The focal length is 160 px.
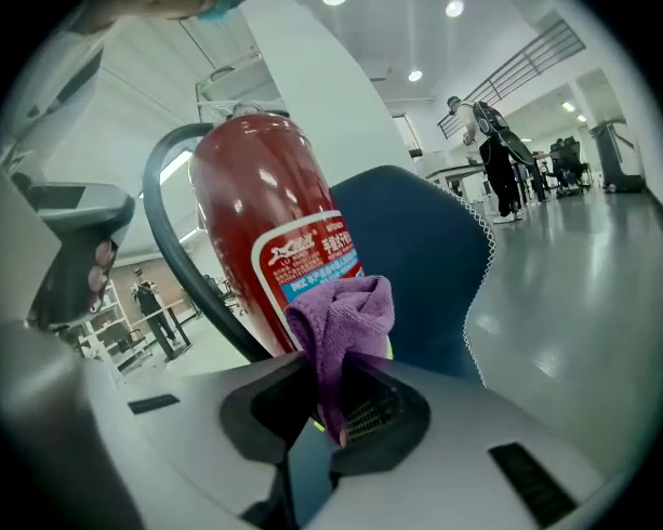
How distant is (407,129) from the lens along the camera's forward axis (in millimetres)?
4495

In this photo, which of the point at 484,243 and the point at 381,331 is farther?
the point at 484,243

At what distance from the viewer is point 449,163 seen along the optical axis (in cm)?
134.6

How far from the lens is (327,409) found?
0.277ft

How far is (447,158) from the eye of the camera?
1.339 m

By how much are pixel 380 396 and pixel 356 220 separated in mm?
280

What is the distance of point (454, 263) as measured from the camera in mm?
225

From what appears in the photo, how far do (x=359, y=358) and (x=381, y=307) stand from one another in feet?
0.104

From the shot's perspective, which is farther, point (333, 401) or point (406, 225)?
point (406, 225)

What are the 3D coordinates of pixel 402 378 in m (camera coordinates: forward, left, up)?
(0.060, -0.032, -0.050)

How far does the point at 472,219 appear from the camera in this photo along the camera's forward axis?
19.5 cm

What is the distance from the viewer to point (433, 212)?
0.765 ft

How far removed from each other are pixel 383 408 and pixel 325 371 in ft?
0.121

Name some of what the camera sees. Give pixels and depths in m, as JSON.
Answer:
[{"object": "purple cloth", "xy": [340, 315], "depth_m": 0.083}]

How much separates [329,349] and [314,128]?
0.526m

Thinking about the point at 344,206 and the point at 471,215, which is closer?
the point at 471,215

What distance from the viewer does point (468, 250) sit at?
20.8 centimetres

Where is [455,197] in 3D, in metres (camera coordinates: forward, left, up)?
(0.210, -0.193, 0.107)
